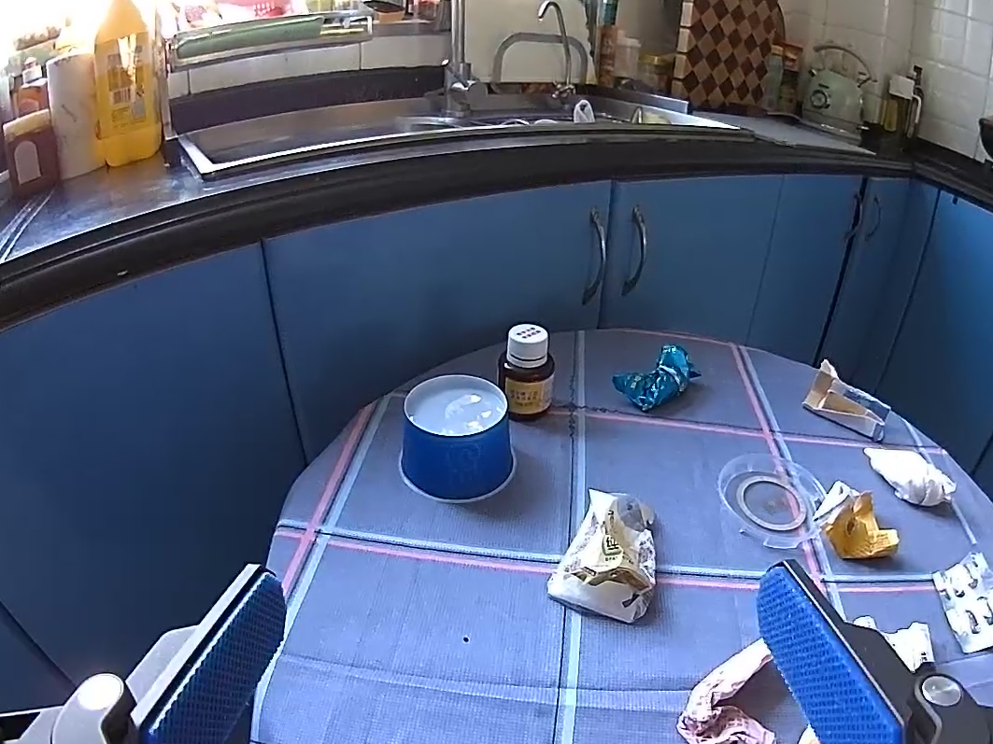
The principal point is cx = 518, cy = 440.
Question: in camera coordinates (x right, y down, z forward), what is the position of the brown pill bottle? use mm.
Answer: [3, -35, 439]

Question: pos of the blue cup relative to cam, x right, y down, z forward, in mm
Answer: [-40, 13, 365]

